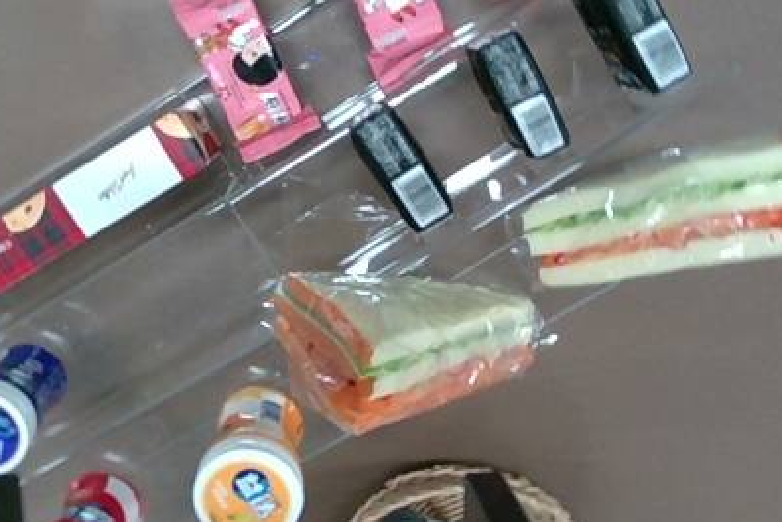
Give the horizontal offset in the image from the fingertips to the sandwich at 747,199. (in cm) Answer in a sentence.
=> It comes to 20.6 centimeters right.
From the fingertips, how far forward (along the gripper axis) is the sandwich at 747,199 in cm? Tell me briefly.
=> Around 18.4 centimeters to go.
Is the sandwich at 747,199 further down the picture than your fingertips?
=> No.
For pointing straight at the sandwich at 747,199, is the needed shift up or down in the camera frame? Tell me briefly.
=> Direction: up.
